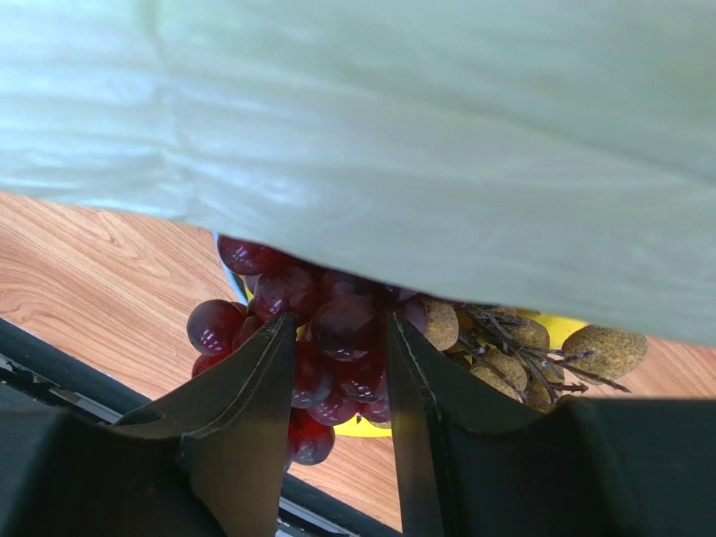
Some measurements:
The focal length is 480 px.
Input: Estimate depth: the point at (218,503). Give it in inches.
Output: 2.4 in.
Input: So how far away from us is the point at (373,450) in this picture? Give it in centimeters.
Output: 34.6 cm.
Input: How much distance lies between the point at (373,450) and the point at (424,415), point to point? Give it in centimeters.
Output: 29.6 cm.
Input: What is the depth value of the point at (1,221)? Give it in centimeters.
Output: 24.5 cm.
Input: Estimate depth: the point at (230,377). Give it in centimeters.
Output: 9.1 cm.
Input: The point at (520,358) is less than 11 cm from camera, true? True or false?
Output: False.
